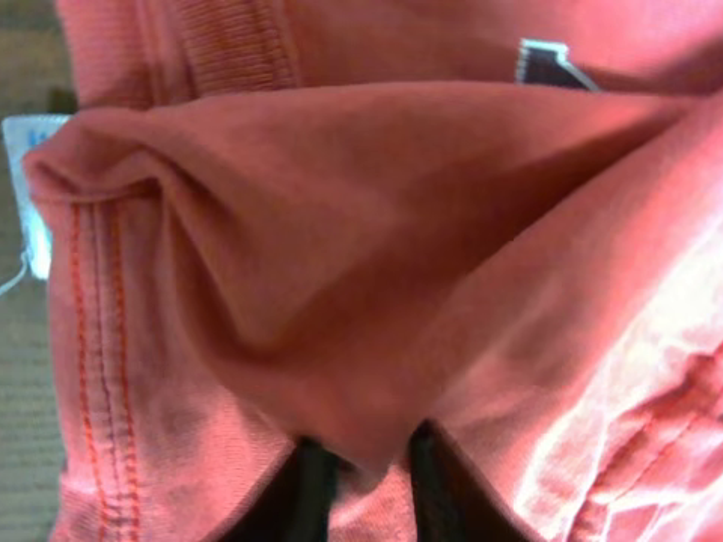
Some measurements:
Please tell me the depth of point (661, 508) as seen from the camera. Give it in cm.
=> 12.4 cm.
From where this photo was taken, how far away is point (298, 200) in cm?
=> 9.6 cm.
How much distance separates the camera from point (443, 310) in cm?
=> 10.3 cm.
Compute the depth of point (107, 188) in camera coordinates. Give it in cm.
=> 9.1 cm.
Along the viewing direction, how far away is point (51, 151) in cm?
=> 8.7 cm.
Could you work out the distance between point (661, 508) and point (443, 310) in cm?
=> 8.3 cm.
